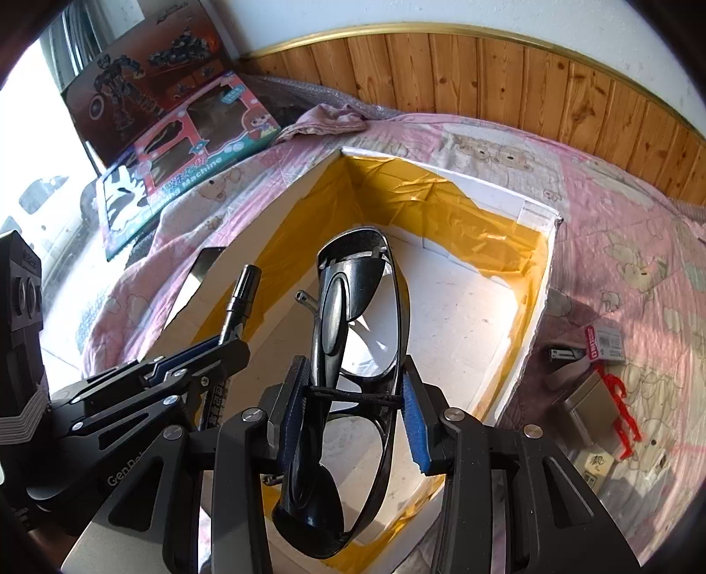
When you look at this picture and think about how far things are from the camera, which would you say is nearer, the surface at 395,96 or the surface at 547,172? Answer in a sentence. In the comparison between the surface at 395,96 and the surface at 547,172, the closer to the camera is the surface at 547,172.
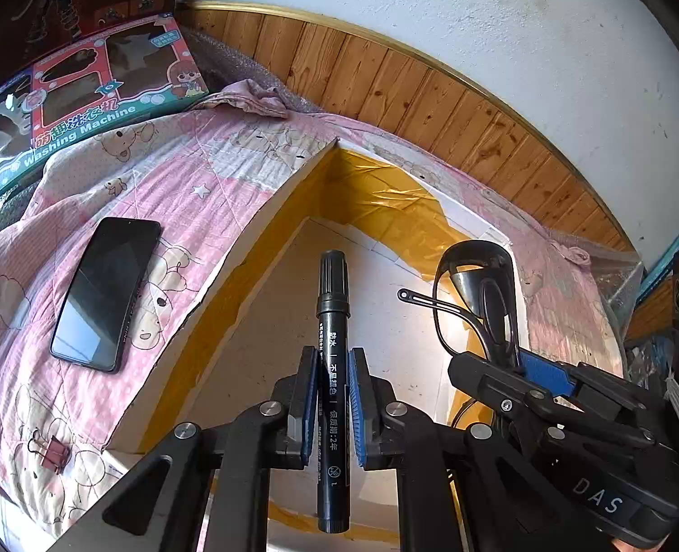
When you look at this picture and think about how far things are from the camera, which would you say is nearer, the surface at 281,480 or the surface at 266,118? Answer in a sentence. In the comparison between the surface at 281,480 and the surface at 266,118, the closer to the camera is the surface at 281,480.
